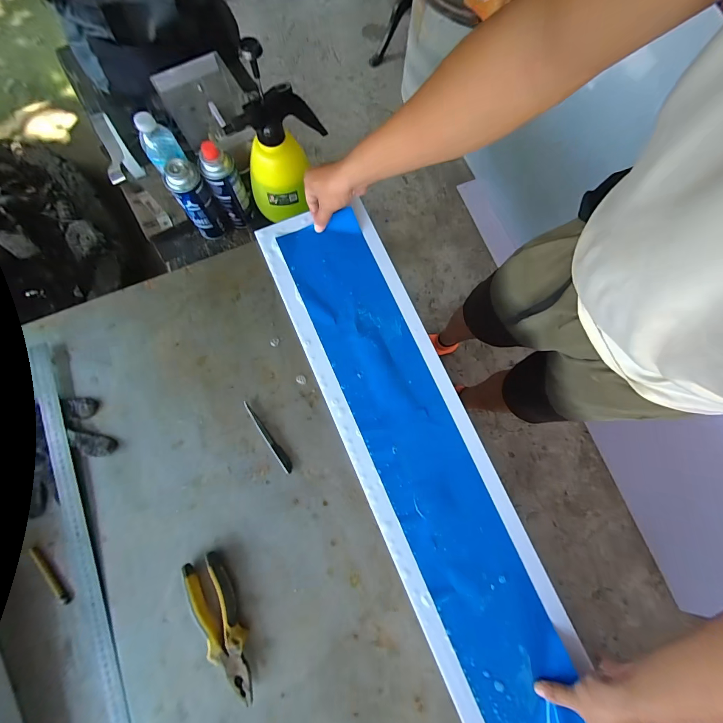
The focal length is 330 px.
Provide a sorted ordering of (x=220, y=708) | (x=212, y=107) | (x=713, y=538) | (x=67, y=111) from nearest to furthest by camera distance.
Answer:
(x=220, y=708) < (x=212, y=107) < (x=713, y=538) < (x=67, y=111)

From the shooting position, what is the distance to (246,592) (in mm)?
478

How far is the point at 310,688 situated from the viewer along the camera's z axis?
0.454 metres

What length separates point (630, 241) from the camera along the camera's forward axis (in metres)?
0.312

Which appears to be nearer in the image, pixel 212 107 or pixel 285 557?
pixel 285 557

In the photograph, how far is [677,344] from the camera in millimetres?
319

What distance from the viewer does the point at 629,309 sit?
1.119 feet

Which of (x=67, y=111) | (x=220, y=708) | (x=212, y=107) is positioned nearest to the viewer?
(x=220, y=708)

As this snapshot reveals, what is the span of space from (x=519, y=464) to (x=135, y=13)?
1.656 meters

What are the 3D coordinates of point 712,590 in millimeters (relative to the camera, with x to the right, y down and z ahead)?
(1187, 776, 1127)

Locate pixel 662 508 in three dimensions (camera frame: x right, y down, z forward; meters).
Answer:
(1.074, 0.522, 1.187)

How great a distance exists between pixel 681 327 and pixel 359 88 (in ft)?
5.870

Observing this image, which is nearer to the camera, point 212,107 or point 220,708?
point 220,708

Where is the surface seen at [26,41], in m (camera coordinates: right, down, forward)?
(-1.749, -1.671, 1.742)

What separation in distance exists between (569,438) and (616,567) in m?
0.457

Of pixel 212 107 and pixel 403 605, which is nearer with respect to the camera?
pixel 403 605

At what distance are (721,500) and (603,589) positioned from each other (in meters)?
0.504

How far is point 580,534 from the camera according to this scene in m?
1.203

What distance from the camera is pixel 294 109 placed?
22.55 inches

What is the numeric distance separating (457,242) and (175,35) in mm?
1093

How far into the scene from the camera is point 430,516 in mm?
508

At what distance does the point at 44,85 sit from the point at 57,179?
1.063 m

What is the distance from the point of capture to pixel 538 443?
4.163 feet
